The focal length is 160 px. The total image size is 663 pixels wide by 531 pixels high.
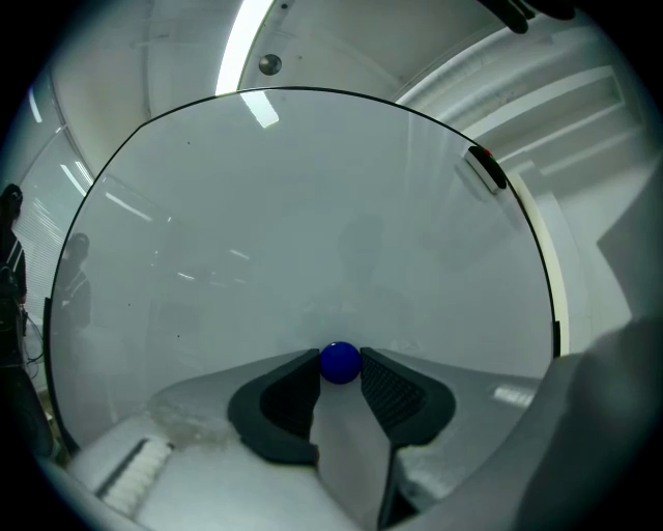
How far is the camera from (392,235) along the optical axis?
5.69 inches

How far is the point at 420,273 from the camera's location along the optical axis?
137 mm

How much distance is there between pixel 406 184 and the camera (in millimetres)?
173

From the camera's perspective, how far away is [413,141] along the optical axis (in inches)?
8.60

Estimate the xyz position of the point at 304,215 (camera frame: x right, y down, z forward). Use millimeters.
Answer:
(-29, -49, 137)

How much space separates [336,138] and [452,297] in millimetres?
247

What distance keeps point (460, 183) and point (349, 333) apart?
0.294 metres

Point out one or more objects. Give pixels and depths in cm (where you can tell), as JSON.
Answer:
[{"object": "small blue ball magnet", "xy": [340, 362]}, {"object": "whiteboard", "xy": [312, 227], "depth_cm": 13.4}, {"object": "black eraser", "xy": [485, 169]}]

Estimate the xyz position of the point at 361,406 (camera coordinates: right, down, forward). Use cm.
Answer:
(2.0, 10.9, 9.9)

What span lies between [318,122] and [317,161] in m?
0.108

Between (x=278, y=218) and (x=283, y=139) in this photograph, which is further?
(x=283, y=139)

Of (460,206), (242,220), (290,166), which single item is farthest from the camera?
(460,206)

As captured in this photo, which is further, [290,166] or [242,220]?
[290,166]

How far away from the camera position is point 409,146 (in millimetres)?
208

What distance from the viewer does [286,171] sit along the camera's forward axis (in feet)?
0.494

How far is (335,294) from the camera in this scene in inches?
4.73

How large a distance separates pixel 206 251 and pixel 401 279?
0.173m

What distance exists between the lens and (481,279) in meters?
0.149
